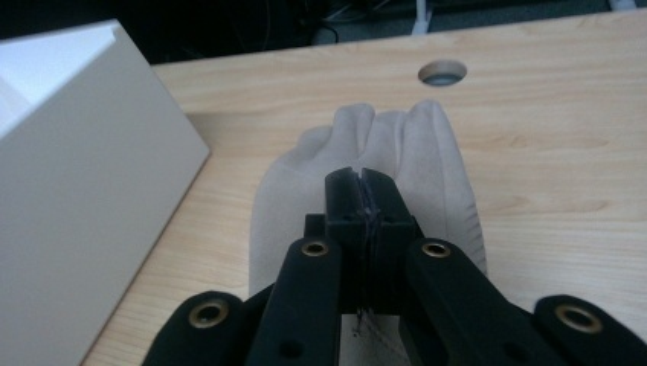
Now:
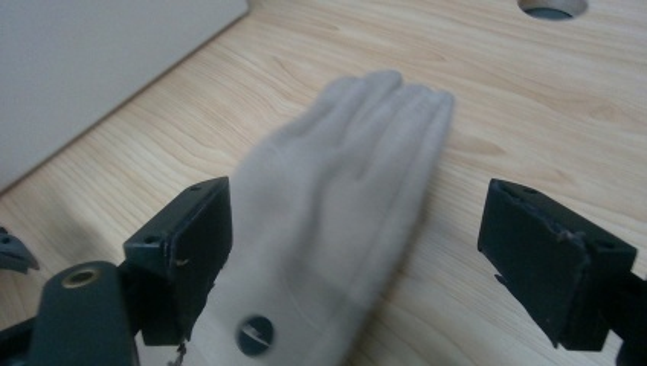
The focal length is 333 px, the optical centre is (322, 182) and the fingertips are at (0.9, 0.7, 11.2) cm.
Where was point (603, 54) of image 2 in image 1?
[495, 100]
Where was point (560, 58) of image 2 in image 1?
[470, 112]
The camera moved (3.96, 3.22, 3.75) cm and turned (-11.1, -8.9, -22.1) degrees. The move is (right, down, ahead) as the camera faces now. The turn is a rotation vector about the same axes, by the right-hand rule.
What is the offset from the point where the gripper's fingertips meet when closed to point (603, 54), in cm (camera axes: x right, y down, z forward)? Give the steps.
Match in image 1: (495, 100)
Lens distortion: small
Without the rotation = (495, 100) rotated by (11.1, 8.9, 22.1) degrees = (613, 112)
Shift in y = 112 - 54 = 58 px
Pixels from centre = 112 - 182 = -70 px
Depth = (focal length * move down - pixels from centre * move ahead) / shift = (333 * 3.22 - (-70) * 3.75) / 58 = (1072.26 - (-262.5)) / 58 = 1334.76 / 58 = 23.0 cm
Right of the camera ≈ 19.6 cm
Down from the camera ≈ -8.9 cm
From the fingertips = (right, down, depth) - fingertips = (19.6, -8.9, 23.0) - (0.9, 0.7, 11.2) = (18.7, -9.6, 11.8) cm
Between the fingers? no
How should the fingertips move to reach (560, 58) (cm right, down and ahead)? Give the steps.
Match in image 1: (470, 112)
Lens distortion: small
Without the rotation = (470, 112) rotated by (11.1, 8.9, 22.1) degrees = (577, 115)
Shift in y = 115 - 58 = 57 px
Pixels from centre = 115 - 182 = -67 px
Depth = (focal length * move down - pixels from centre * move ahead) / shift = (333 * 3.22 - (-67) * 3.75) / 57 = (1072.26 - (-251.25)) / 57 = 1323.51 / 57 = 23.2 cm
Right of the camera ≈ 16.8 cm
Down from the camera ≈ -8.7 cm
From the fingertips = (right, down, depth) - fingertips = (16.8, -8.7, 23.2) - (0.9, 0.7, 11.2) = (15.9, -9.4, 12.0) cm
Between the fingers? no
